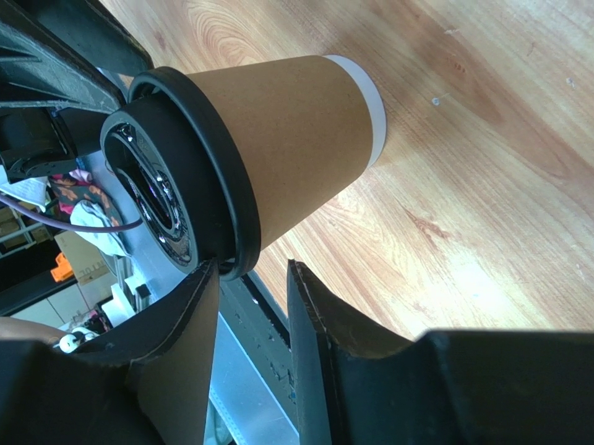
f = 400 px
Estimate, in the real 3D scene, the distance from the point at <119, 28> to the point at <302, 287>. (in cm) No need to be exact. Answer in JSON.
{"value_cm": 14}
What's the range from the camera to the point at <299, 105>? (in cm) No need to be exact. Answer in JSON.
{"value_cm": 15}
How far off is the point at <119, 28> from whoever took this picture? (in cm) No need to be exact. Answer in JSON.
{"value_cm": 16}
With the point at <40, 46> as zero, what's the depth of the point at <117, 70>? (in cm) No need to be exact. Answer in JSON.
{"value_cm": 3}
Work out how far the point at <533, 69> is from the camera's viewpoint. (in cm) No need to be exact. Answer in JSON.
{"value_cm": 14}
